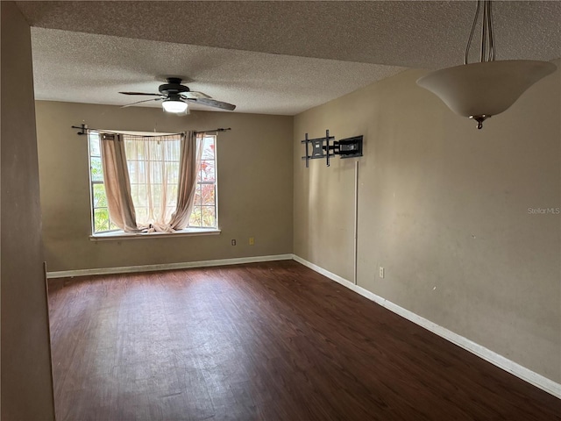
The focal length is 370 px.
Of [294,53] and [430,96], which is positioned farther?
[430,96]

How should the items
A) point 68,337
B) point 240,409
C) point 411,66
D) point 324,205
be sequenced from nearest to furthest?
point 240,409
point 411,66
point 68,337
point 324,205

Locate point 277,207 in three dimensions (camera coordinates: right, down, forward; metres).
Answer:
(-0.05, -0.05, 6.21)

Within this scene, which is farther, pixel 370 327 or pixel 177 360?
pixel 370 327

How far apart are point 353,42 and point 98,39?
1.85 metres

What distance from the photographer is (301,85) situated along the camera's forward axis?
411 centimetres

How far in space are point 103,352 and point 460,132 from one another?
3.39 metres

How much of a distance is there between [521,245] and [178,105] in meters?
3.22

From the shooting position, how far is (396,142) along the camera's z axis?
3797 mm

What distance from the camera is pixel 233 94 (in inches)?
177

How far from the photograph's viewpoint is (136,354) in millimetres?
2947

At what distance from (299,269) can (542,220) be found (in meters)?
3.57

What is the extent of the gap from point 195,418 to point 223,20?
2.21 meters

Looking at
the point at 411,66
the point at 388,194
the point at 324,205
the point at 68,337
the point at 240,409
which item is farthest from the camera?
the point at 324,205

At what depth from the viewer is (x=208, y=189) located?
591cm

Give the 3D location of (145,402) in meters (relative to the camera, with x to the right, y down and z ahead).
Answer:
(-0.85, 1.20, 2.34)

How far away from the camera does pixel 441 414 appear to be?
222cm

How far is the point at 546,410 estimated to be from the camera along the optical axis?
2.27 m

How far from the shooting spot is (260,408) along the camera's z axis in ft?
7.48

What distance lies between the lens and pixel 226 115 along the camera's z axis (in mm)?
5789

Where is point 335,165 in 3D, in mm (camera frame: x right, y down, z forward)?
(725, -598, 4926)

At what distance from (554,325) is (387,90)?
101 inches

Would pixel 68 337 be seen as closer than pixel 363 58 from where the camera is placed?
No
